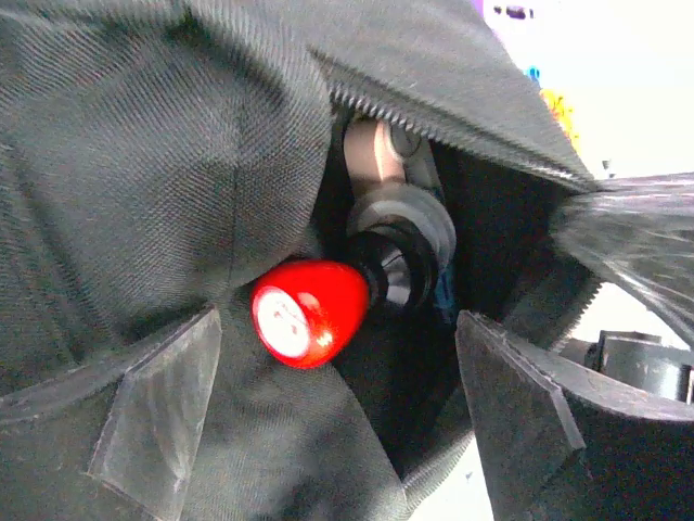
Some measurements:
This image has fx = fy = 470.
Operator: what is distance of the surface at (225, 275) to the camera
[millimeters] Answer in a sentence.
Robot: It's 128 millimetres away.
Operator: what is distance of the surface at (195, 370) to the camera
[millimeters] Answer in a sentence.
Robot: It's 124 millimetres away.
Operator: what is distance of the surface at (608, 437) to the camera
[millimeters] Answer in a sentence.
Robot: It's 64 millimetres away.
